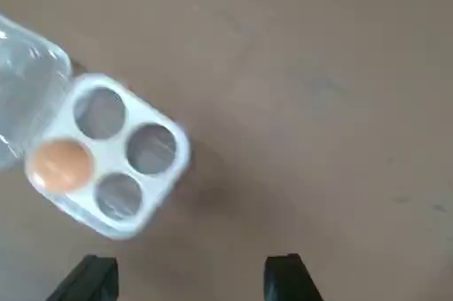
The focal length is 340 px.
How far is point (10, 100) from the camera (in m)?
0.25
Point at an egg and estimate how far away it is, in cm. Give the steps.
Location: (59, 165)
Opposite edges: (30, 176), (91, 156)
Apparent span = √((91 - 30)² + (176 - 156)²) = 64 px
Actual span ≈ 4.2 cm
Depth = focal length · actual span / apparent span = 340 · 4.2 / 64 = 22.3 cm
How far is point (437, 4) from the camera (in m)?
0.27
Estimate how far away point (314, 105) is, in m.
0.28
